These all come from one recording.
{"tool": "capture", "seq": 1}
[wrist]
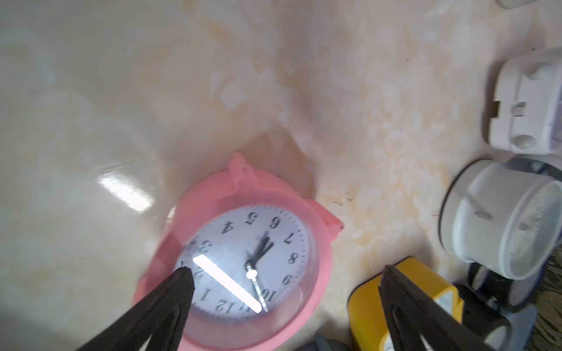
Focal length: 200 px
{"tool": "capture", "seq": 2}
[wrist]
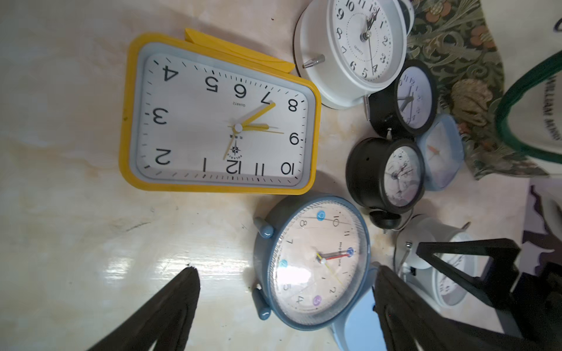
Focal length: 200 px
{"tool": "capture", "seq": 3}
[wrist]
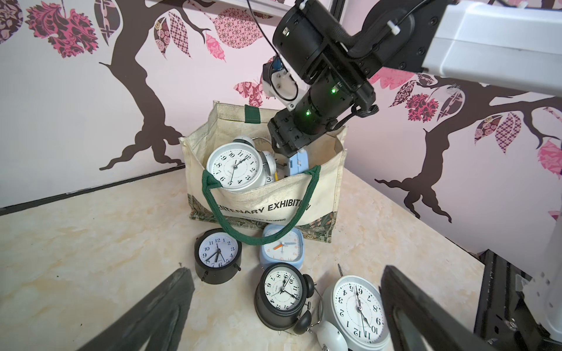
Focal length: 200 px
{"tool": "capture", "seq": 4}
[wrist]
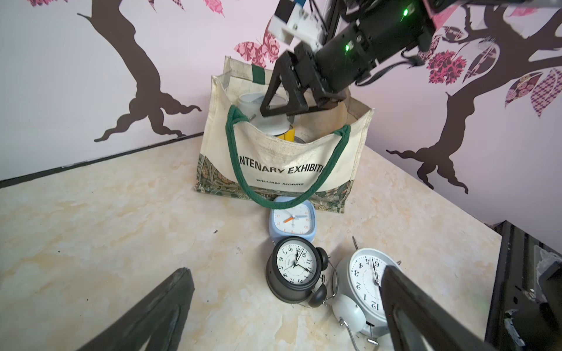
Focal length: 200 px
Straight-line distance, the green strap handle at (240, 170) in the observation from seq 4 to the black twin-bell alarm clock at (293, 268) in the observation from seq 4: 16.8 cm.
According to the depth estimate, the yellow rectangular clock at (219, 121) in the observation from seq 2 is 15.4 cm from the camera.
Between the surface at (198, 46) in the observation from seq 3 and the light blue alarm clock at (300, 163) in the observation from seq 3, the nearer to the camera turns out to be the light blue alarm clock at (300, 163) in the observation from seq 3.
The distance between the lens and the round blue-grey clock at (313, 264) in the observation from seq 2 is 19.5 cm.
